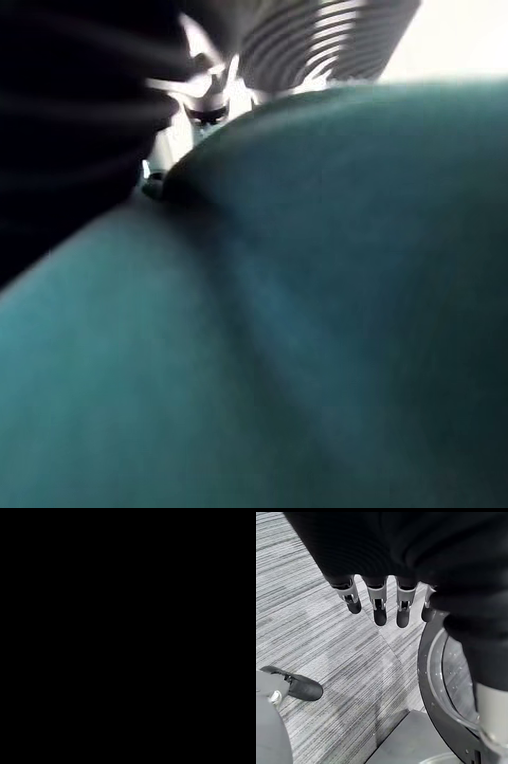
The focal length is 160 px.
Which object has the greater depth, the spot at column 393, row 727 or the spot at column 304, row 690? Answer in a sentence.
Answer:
The spot at column 393, row 727 is farther.
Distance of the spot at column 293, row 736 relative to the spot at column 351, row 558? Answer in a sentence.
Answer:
I get 53.4 centimetres.
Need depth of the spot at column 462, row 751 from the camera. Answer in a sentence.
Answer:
That's 32.1 centimetres.
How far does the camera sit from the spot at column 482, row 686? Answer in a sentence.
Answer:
The spot at column 482, row 686 sits about 6.4 centimetres away.
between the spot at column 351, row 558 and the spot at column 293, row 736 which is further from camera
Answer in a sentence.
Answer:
The spot at column 293, row 736 is the more distant one.
